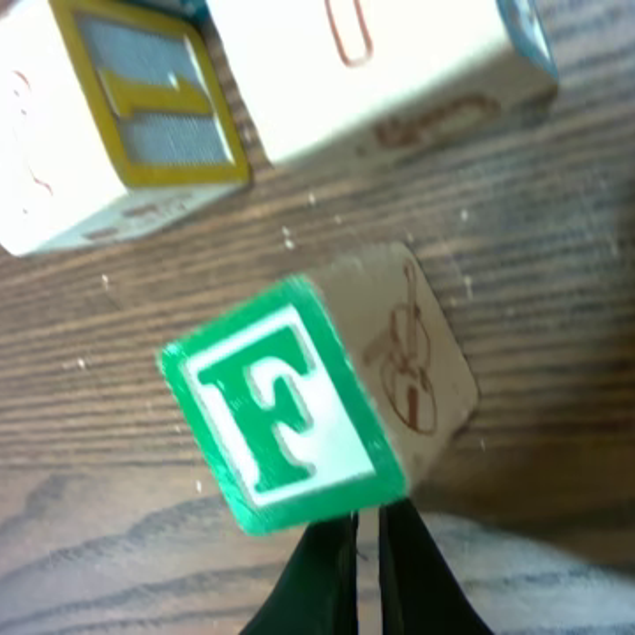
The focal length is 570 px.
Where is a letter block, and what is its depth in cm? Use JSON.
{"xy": [323, 381], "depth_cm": 7.0}
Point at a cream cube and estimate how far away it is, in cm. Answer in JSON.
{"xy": [80, 96], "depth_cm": 7.7}
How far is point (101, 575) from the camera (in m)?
0.155
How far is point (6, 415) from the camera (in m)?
0.157
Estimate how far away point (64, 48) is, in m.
0.076
